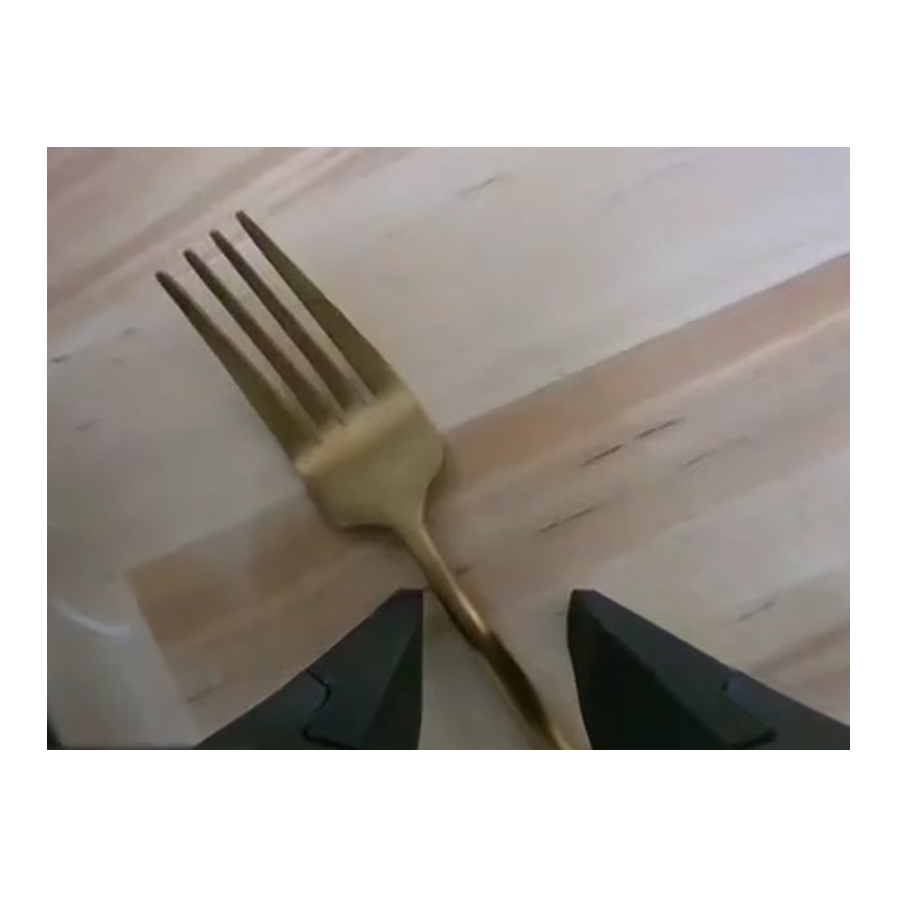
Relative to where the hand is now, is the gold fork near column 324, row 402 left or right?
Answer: Left for the gold fork near column 324, row 402.
